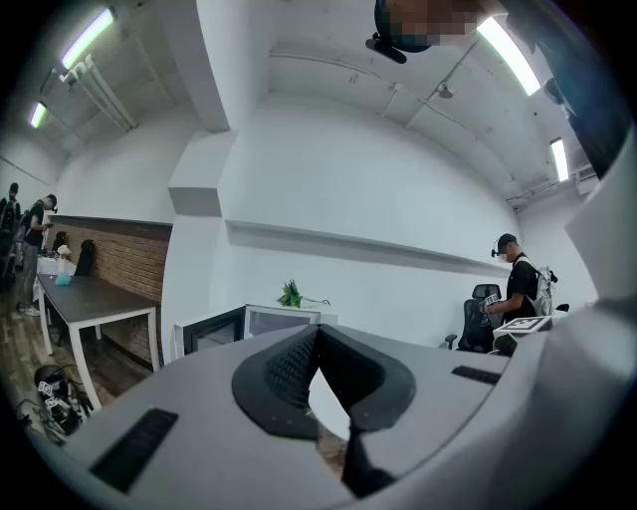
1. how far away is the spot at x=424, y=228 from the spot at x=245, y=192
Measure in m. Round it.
1.49
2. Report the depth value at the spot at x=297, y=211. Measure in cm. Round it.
99
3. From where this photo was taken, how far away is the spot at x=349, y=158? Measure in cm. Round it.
114
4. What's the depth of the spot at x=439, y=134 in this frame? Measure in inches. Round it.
55
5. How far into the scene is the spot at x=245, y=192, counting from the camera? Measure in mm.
940
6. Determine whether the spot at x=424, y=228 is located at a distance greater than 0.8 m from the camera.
yes
